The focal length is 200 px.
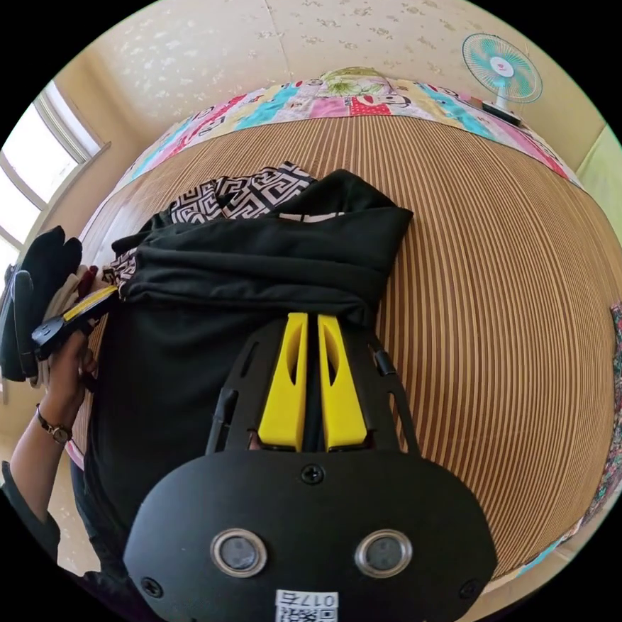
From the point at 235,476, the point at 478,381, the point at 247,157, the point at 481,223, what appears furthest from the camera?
the point at 247,157

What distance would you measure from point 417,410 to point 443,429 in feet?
0.10

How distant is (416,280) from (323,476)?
0.19 meters

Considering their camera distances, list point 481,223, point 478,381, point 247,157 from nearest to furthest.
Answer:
point 478,381 < point 481,223 < point 247,157

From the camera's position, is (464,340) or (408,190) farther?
(408,190)

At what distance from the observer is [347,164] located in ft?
0.90

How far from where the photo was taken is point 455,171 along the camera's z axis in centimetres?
23.6

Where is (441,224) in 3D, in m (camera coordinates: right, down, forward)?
(0.159, -0.108, 0.201)

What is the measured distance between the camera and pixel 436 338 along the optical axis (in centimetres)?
15.8

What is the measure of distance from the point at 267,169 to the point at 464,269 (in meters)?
0.33

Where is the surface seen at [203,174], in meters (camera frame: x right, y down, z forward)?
(-0.249, -0.319, 0.362)

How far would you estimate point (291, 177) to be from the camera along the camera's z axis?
0.26m

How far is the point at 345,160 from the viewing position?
28.1 centimetres

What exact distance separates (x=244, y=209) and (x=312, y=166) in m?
0.14

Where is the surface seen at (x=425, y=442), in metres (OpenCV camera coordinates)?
(0.095, 0.107, 0.126)

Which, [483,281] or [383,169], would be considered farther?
[383,169]

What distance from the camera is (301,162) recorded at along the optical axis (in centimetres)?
29.6

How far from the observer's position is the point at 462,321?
0.518 ft

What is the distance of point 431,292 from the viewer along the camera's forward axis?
6.85 inches

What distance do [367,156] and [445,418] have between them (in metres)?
0.39

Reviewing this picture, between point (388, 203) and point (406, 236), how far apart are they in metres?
0.05

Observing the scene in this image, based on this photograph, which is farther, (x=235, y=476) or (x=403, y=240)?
(x=403, y=240)

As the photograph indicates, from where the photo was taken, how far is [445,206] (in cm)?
21.0
